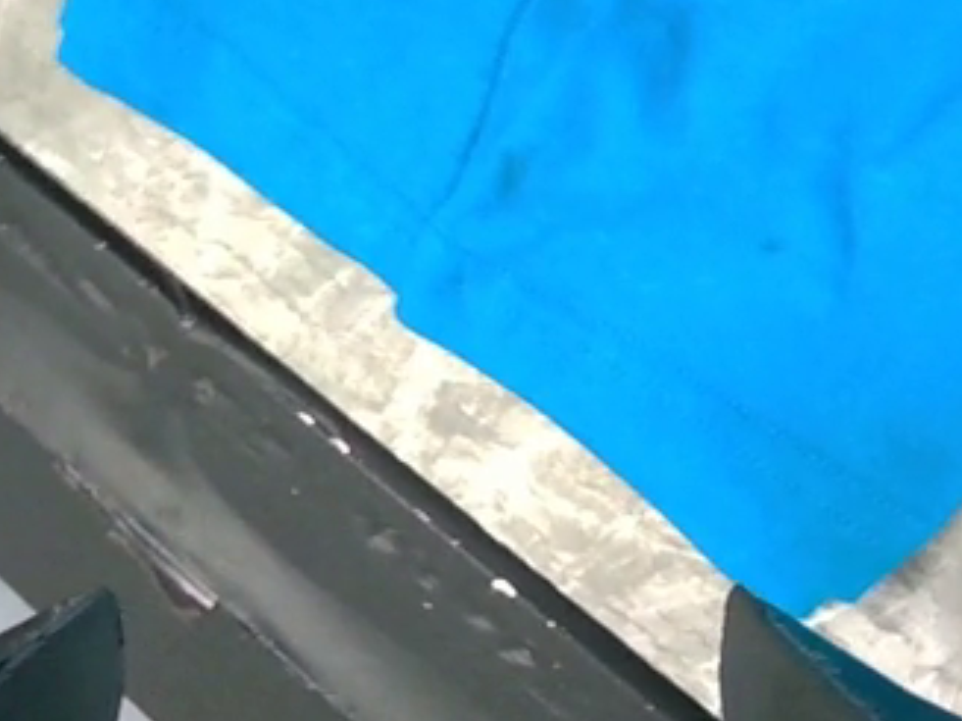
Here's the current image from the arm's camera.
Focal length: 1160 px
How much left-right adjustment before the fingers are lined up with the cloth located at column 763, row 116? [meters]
0.058 meters right.
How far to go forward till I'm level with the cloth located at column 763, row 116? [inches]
Around 3.8 inches.
